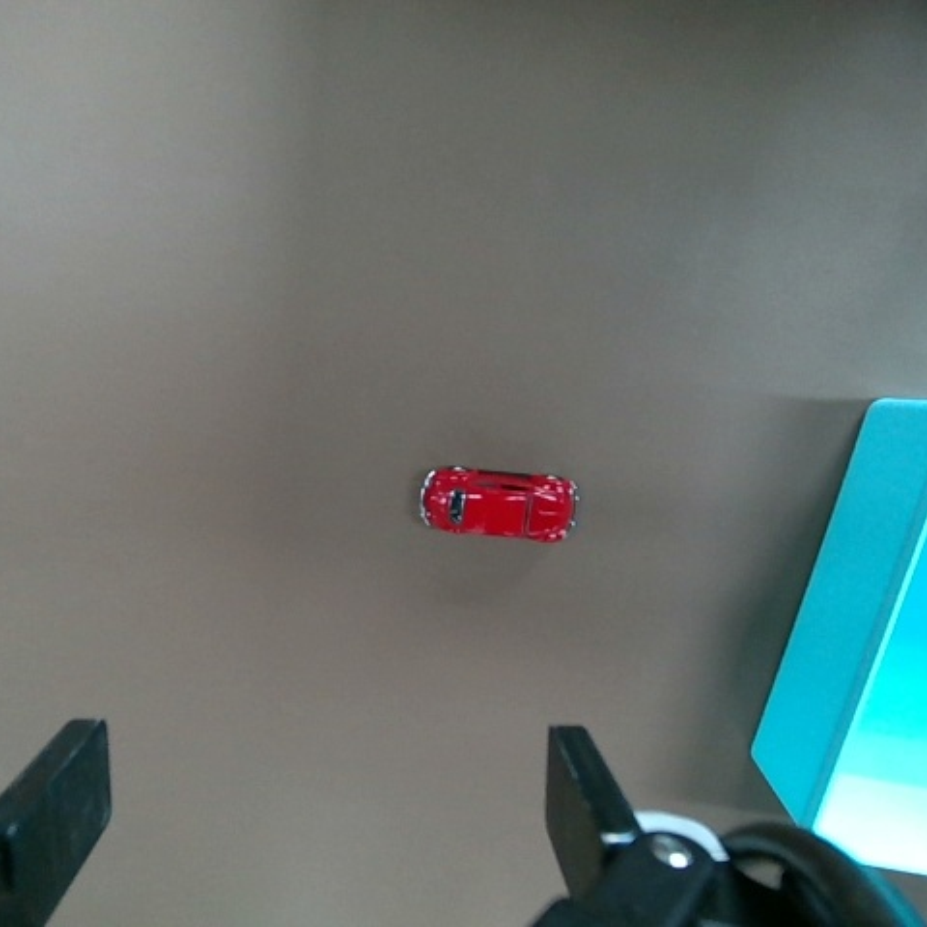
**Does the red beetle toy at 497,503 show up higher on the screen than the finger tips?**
Yes

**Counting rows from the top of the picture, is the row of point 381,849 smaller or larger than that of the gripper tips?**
Larger

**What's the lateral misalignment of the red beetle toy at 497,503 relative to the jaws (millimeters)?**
Right: 93 millimeters

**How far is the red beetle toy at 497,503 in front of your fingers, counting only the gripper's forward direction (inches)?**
About 13.9 inches

